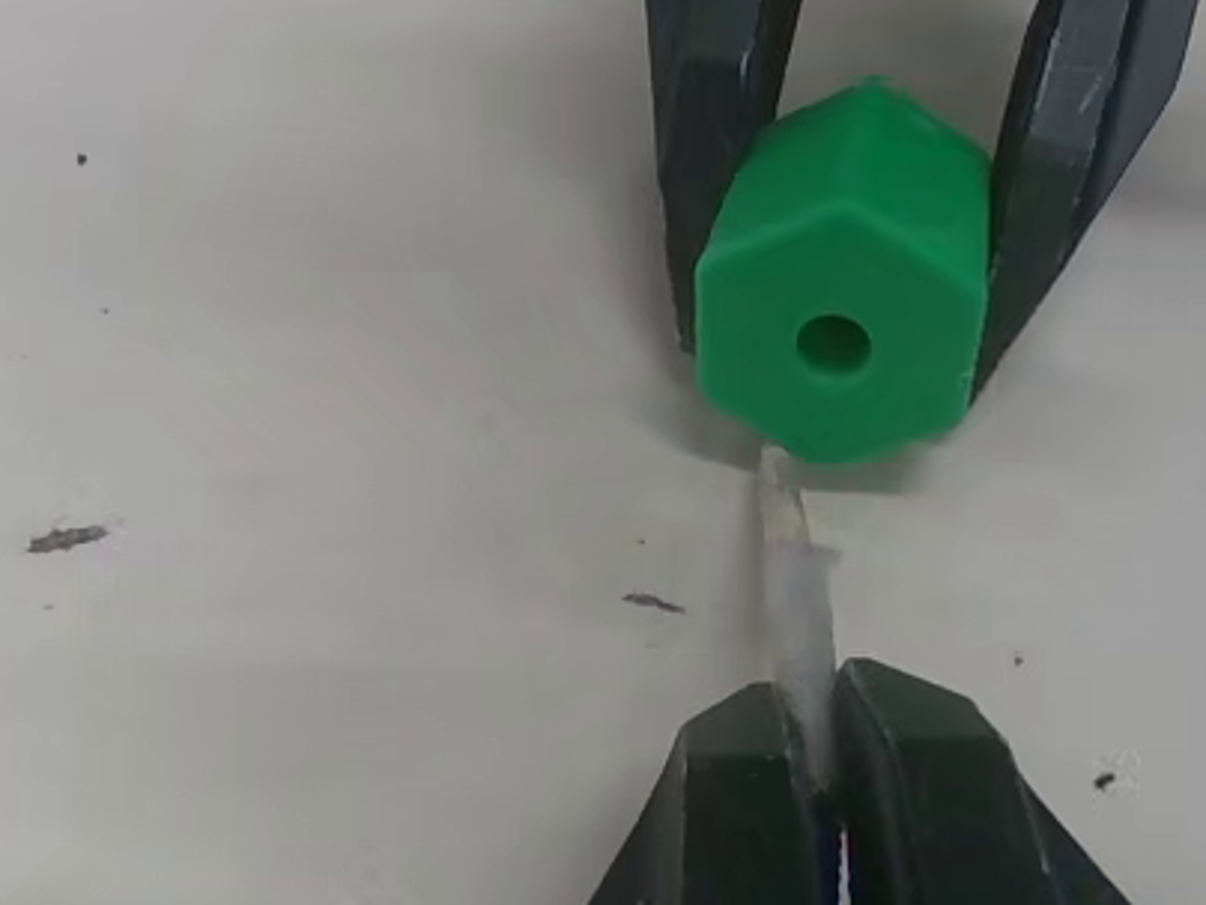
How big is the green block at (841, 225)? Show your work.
Physical span ≈ 3.7 cm
Endpoints: (841, 94), (841, 461)
Span in pixels = 461 - 94 = 367 px
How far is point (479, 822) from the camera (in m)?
0.106
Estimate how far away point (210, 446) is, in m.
0.124
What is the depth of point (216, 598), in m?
0.115
